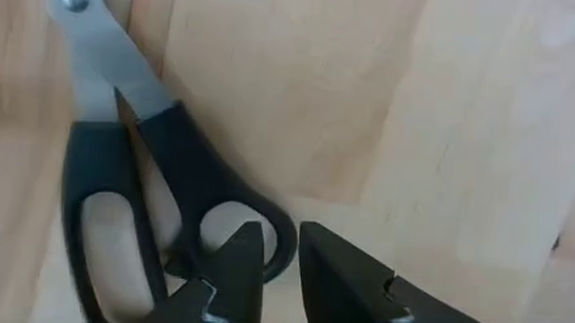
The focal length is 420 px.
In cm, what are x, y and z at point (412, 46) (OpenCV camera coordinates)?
(4.1, -3.8, 14.6)

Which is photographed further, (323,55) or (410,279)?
(410,279)

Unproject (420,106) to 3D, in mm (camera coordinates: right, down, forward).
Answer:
(46, -19, 152)

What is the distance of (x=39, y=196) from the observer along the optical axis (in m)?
0.124

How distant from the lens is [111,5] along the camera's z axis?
0.382 ft

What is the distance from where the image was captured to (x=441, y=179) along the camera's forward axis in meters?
0.163

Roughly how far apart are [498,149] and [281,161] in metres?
0.084

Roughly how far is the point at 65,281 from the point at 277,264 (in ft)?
0.232

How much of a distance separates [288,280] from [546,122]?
0.115 metres

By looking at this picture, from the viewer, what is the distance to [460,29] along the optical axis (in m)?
0.149

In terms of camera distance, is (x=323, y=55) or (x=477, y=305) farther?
(x=477, y=305)

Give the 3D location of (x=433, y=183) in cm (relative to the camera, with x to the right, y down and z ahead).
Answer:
(5.4, 0.8, 16.2)

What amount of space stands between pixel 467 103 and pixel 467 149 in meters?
0.017

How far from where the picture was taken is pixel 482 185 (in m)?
0.169

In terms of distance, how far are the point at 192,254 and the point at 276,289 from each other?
0.118 feet

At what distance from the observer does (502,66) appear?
0.515 feet

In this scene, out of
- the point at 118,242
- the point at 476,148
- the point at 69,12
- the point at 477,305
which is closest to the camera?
the point at 69,12

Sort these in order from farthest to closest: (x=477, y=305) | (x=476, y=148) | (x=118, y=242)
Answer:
(x=477, y=305), (x=476, y=148), (x=118, y=242)

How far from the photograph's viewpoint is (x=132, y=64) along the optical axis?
0.119 meters

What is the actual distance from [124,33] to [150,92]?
0.058 ft

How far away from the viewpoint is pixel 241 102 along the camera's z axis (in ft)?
0.440

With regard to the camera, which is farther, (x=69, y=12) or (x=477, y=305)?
(x=477, y=305)

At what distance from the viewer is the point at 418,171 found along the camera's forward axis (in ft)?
0.523
